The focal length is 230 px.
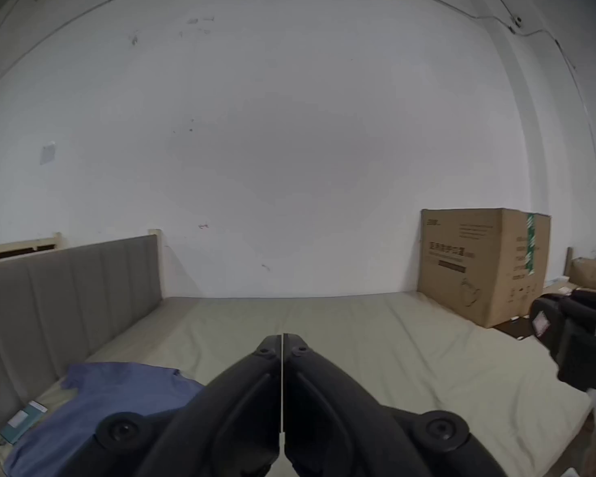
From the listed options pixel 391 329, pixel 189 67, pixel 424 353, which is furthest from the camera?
pixel 189 67

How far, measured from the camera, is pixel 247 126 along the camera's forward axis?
1.120 meters

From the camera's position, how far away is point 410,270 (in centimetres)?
129.0

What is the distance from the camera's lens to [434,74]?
118.1 cm

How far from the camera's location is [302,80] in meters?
1.121

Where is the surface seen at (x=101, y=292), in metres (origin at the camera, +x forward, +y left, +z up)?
(0.582, 0.672, -0.186)

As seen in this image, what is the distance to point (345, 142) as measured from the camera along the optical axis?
117.7cm

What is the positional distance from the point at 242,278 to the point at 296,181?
587mm

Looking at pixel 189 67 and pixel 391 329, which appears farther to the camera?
pixel 189 67

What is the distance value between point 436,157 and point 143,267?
1.739 metres

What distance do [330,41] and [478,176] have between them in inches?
52.44

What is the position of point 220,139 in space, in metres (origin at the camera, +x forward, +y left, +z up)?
(1.113, 0.404, 0.533)

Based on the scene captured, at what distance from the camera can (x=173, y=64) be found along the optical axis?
3.381 feet

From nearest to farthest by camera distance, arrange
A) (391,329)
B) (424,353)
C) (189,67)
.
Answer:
(424,353) → (391,329) → (189,67)

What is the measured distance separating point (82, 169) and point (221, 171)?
1.018 metres

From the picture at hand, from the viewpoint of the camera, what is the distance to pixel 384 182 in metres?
1.219

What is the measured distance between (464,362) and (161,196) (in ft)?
5.004

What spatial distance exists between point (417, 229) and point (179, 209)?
1358 millimetres

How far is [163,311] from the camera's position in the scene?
0.918 metres

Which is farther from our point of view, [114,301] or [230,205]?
[230,205]

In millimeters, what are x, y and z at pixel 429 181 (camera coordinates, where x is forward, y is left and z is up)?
(1246, -807, 349)

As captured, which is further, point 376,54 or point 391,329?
point 376,54

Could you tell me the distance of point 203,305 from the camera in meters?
1.049
